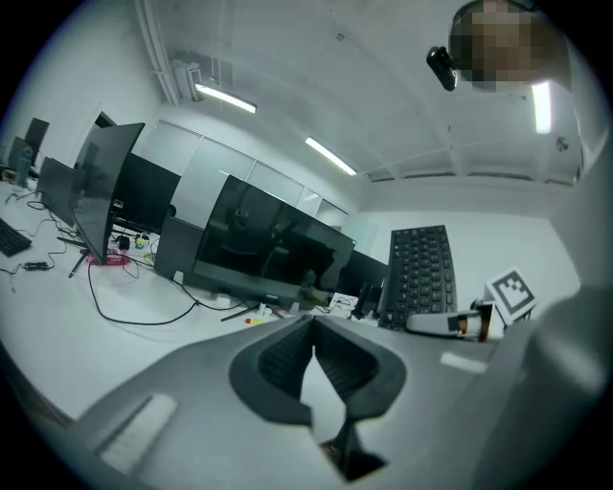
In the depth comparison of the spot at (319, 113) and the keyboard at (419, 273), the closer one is the keyboard at (419, 273).
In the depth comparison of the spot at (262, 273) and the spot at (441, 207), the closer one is the spot at (262, 273).
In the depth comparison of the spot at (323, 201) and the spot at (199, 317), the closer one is the spot at (199, 317).
